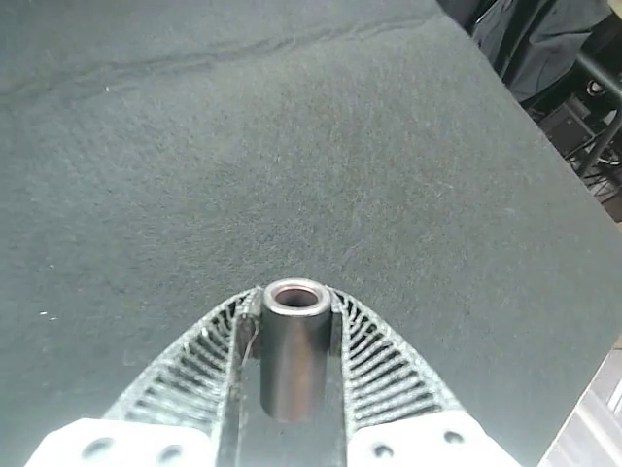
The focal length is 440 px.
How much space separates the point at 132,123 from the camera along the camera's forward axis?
227 mm

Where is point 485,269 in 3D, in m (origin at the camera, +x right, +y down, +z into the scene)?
(0.115, 0.028, 0.283)

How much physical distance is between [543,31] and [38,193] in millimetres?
670

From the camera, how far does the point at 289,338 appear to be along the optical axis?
118mm

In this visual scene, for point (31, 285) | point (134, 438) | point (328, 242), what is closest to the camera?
point (134, 438)

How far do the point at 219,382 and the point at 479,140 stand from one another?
12.27 inches

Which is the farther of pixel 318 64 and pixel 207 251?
pixel 318 64

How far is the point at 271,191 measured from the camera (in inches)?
9.57

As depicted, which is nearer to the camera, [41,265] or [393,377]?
[393,377]

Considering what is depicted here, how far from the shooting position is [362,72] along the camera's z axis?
32.2 centimetres

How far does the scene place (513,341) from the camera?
0.875 feet

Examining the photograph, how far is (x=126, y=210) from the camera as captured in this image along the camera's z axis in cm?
20.4

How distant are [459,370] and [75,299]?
7.62 inches

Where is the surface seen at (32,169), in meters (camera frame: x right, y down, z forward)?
(-0.120, -0.025, 0.194)

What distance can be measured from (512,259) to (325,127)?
154 millimetres

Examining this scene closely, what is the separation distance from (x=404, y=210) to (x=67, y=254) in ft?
0.617

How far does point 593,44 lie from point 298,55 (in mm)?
706

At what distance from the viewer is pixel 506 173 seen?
0.339 meters

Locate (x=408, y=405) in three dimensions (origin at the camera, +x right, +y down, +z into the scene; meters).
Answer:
(0.020, 0.035, 0.087)

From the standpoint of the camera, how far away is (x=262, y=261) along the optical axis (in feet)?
0.727

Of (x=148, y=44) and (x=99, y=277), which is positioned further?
(x=148, y=44)

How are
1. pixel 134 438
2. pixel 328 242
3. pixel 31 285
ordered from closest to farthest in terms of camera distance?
1. pixel 134 438
2. pixel 31 285
3. pixel 328 242

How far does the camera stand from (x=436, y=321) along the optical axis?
0.250m
